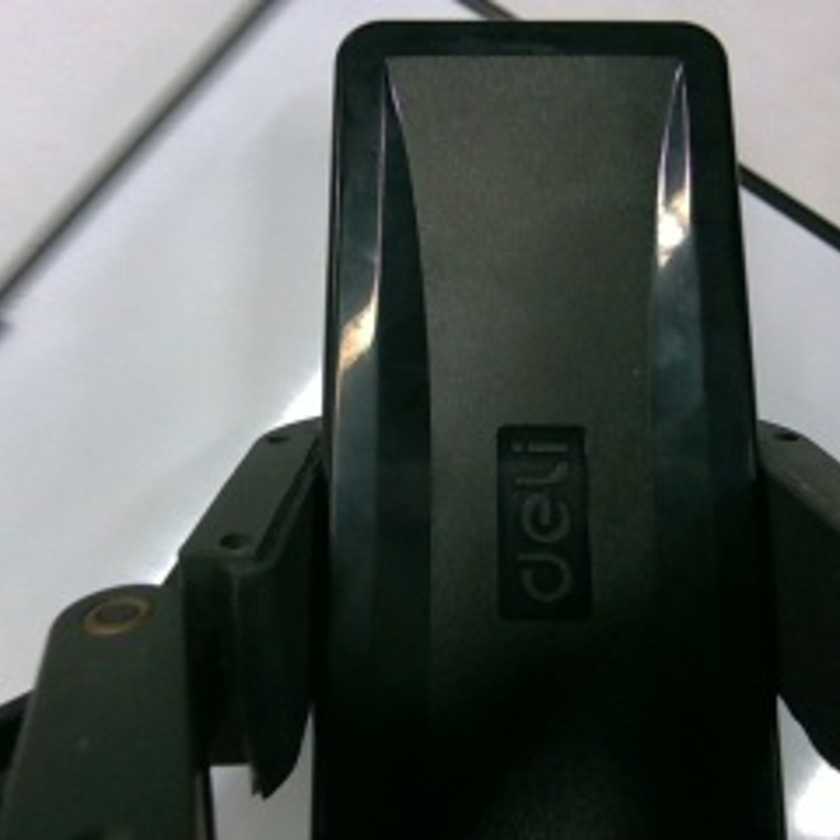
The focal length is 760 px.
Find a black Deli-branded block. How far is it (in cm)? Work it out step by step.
Pixel: (547, 687)
Edges: (327, 432), (750, 432)
Apparent size = 750 - 327 = 423 px
True size ≈ 4.4 cm
Distance from the camera = focal length · true size / apparent size = 760 · 4.4 / 423 = 7.9 cm
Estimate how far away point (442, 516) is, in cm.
7.7
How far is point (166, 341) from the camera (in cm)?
11.7
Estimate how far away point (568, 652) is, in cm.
7.4
